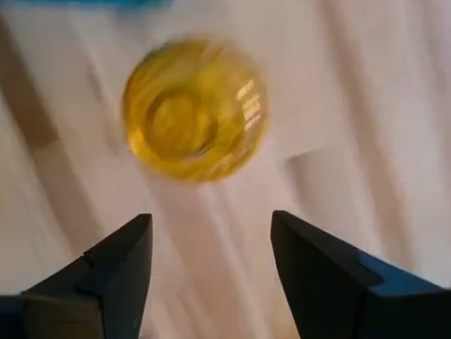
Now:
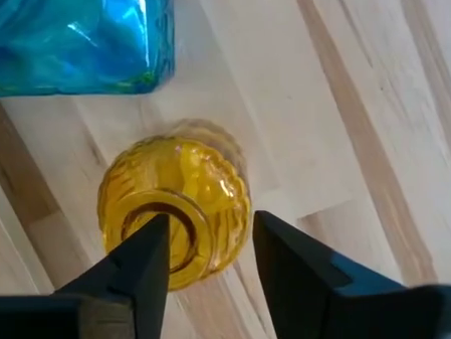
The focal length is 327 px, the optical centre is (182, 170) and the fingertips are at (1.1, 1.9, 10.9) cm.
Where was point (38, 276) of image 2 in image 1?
[38, 197]
